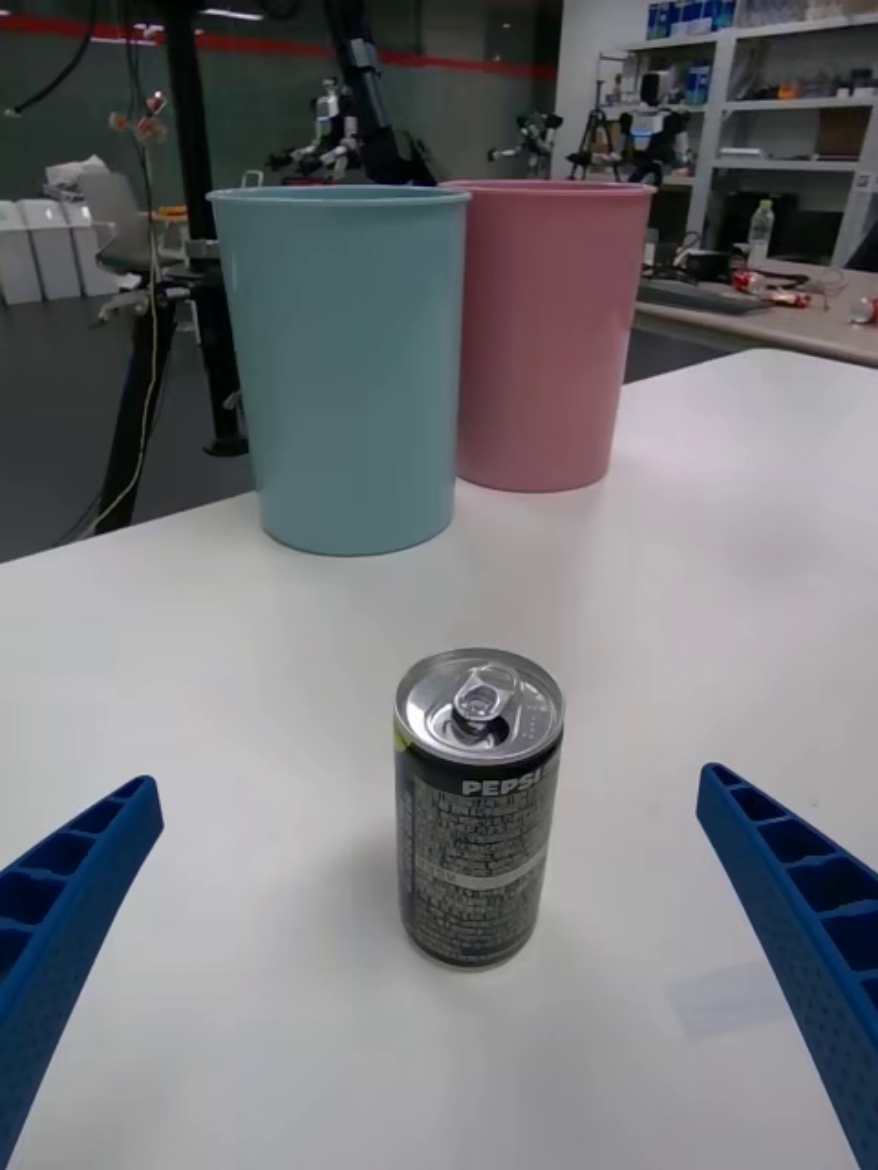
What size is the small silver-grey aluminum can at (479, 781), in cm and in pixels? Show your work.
True size ≈ 11.2 cm
Endpoints: (479, 649), (479, 967)
Apparent size = 967 − 649 = 318 px
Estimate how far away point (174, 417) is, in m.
3.463
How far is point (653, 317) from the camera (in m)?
1.790
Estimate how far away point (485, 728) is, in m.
0.213
